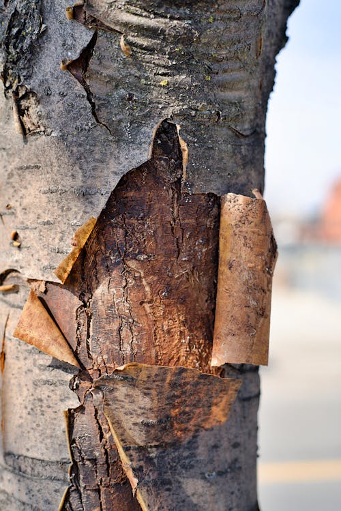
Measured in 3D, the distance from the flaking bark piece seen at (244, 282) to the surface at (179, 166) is 8.8 cm.
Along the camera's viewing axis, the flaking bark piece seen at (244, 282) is 56.9 cm out.
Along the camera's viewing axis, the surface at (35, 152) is 55.6 cm out.
